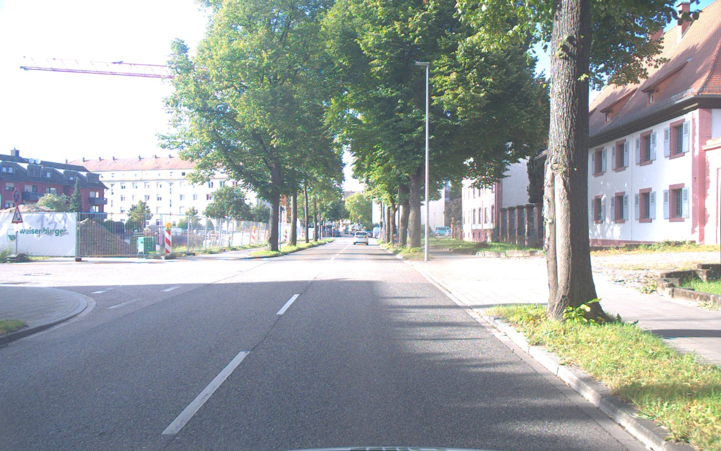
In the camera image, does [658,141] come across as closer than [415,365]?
No

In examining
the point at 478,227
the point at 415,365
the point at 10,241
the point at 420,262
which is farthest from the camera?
the point at 478,227

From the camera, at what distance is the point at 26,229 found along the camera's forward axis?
2598cm

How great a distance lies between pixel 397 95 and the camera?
30324 mm

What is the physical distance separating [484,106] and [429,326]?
21.5 metres

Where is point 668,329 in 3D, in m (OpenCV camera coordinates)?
(4.16, 1.41, 8.35)

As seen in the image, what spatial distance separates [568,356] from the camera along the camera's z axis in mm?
6465

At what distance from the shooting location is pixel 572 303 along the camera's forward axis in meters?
7.91

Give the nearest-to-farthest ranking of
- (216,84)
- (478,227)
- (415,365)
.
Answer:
(415,365), (216,84), (478,227)

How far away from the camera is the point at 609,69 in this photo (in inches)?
560

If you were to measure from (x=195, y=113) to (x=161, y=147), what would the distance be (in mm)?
5102

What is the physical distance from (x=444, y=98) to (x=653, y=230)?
13620 mm

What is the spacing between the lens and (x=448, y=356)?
278 inches

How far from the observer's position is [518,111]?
28283 millimetres

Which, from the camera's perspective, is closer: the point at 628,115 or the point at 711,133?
the point at 711,133

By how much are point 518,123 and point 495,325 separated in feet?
68.0

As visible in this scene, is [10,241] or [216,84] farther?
[216,84]

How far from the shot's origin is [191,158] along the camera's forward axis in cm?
3586

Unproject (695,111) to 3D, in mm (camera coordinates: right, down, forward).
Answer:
(15092, -4813, 27805)

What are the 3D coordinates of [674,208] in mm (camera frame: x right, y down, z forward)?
(15185, -647, 29891)

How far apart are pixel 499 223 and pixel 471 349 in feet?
204

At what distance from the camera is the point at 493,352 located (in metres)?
7.33

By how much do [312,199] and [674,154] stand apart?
4837cm
